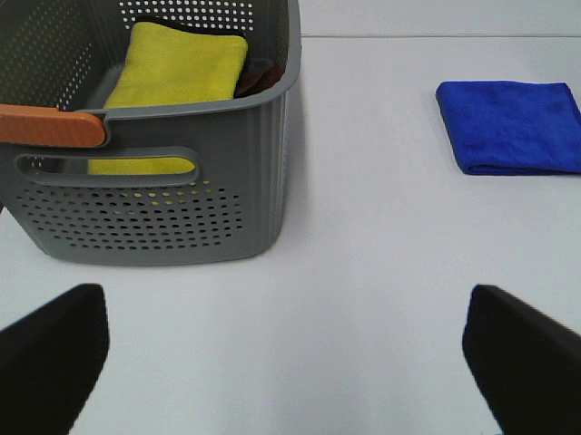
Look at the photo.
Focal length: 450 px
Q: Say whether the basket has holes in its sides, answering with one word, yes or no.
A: Yes
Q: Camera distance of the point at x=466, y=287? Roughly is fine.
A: 38 centimeters
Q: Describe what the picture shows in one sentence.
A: A grey perforated basket with an orange handle holds a yellow cloth on a white surface, with a folded blue cloth off to the right and two dark gripper fingers at the bottom corners.
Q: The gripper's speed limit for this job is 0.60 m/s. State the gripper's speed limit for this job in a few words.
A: 0.60 m/s
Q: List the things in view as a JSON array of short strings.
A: ["grey basket", "orange handle", "yellow cloth", "dark brown item", "blue cloth", "white table", "black gripper fingers"]
